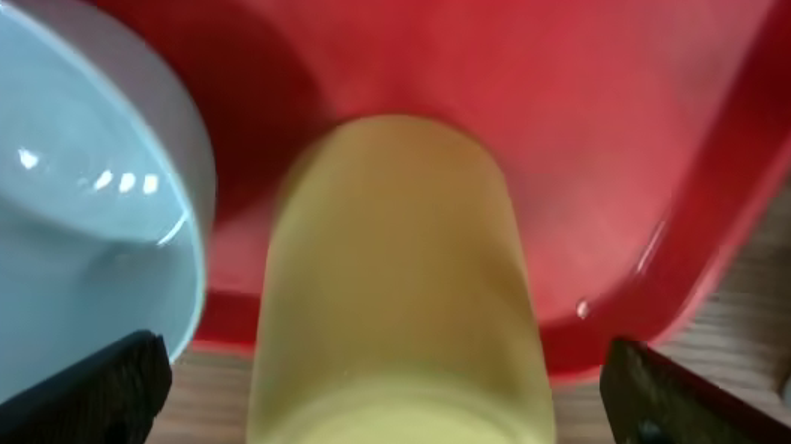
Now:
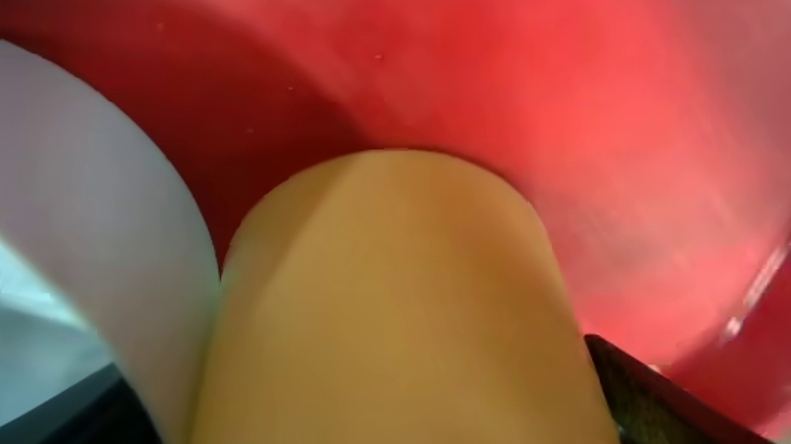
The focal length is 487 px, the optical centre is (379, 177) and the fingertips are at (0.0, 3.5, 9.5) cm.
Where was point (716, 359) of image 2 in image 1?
[622, 298]
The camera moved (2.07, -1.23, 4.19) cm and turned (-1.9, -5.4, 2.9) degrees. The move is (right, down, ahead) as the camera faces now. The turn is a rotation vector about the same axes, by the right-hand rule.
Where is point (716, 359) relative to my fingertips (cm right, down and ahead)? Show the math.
In image 1: (622, 298)
Lens distortion: small
Without the rotation = (622, 298) rotated by (1.9, 5.4, -2.9) degrees = (686, 273)
Disparity in y = 273 - 359 = -86 px
Pixels from centre = 273 - 177 = 96 px
Depth = (focal length * move down - pixels from centre * move ahead) / disparity = (487 * (-1.23) - 96 * 4.19) / (-86) = (-599.01 - 402.24) / (-86) = -1001.25 / (-86) = 11.6 cm
Right of the camera = (x - centre x) * depth / focal length = (716 - 379) * 11.6 / 487 = 8.0 cm
Down from the camera = (y - centre y) * depth / focal length = (359 - 177) * 11.6 / 487 = 4.3 cm
From the fingertips = (right, down, depth) - fingertips = (8.0, 4.3, 11.6) - (0.0, 3.5, 9.5) = (8.0, 0.8, 2.1) cm
Between the fingers? no
